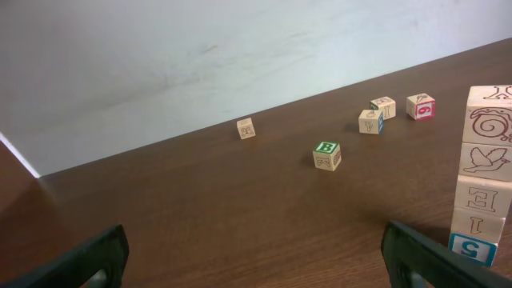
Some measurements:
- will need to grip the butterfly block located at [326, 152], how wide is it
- 4.1 cm
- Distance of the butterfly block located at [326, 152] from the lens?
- 37.0 cm
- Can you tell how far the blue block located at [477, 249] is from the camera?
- 21.8 cm
